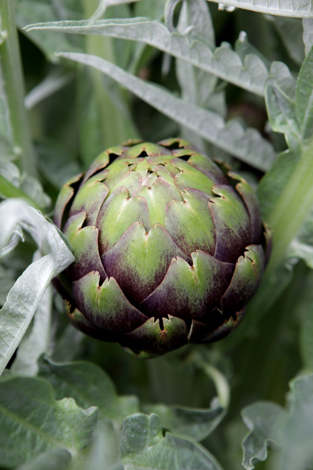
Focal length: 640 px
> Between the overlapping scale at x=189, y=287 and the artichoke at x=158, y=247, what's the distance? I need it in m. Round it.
0.02
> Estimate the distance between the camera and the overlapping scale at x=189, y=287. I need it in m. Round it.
0.26
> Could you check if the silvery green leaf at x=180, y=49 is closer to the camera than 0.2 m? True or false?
false
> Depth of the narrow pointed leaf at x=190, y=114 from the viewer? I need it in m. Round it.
0.33
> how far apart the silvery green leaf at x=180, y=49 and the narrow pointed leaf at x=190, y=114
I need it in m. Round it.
0.04
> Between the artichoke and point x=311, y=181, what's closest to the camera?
artichoke
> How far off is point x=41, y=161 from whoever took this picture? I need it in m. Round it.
0.37
